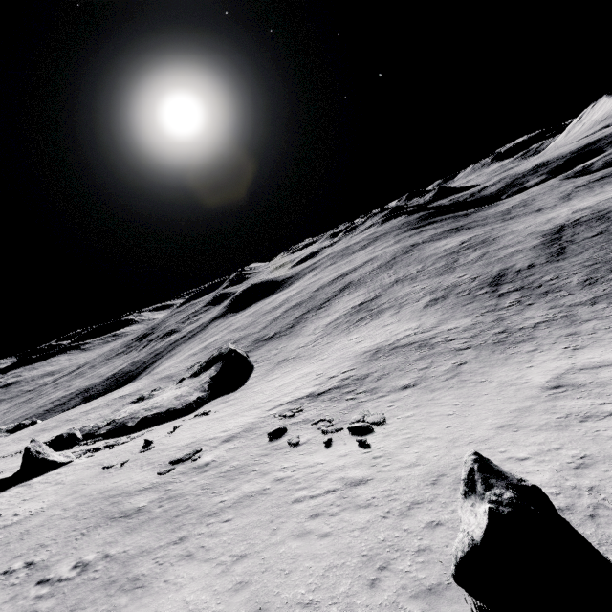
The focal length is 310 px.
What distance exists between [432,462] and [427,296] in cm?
3485

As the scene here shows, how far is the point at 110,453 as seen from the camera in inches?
1032

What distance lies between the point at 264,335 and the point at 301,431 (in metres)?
56.2

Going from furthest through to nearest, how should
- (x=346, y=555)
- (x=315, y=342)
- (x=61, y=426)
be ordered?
(x=61, y=426) → (x=315, y=342) → (x=346, y=555)

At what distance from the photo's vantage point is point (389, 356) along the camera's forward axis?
27750mm

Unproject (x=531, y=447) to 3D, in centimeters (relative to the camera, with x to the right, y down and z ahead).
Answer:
(837, 524, 1138)

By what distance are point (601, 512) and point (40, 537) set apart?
73.5 ft

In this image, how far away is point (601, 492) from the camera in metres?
8.60

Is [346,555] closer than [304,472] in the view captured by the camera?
Yes

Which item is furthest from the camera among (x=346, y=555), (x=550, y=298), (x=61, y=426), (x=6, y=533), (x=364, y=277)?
(x=364, y=277)

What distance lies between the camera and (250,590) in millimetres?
8578

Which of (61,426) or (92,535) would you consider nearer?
(92,535)

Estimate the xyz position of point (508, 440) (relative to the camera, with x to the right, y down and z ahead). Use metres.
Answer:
(8.02, 5.33, 12.13)

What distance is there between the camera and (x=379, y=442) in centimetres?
1480

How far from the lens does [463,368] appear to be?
20.8m

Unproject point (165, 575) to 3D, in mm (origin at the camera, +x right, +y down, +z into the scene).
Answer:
(-4639, 8914, 10133)

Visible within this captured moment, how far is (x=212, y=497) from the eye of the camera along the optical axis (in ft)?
45.9

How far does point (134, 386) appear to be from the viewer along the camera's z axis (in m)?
76.4

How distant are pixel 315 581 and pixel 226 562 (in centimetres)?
336

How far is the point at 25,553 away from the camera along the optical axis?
45.5 feet

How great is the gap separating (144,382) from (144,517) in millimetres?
72967

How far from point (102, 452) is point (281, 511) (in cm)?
2430
